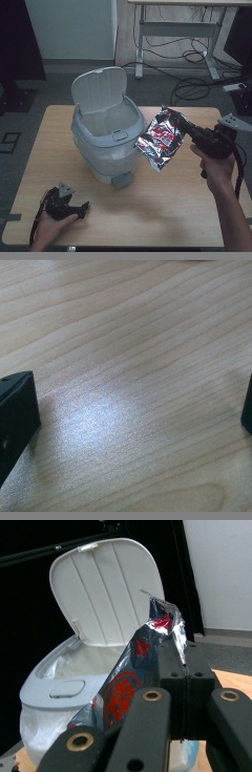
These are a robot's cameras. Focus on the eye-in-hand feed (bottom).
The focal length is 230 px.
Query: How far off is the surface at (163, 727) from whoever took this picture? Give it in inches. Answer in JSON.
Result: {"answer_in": 2}
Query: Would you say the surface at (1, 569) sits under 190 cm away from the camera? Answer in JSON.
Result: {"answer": true}
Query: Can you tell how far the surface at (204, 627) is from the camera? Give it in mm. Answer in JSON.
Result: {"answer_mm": 1992}
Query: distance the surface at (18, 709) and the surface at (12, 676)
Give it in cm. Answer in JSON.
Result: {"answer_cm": 20}
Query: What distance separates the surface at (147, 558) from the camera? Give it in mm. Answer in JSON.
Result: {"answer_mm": 287}
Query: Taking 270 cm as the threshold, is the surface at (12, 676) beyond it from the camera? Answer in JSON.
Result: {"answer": false}
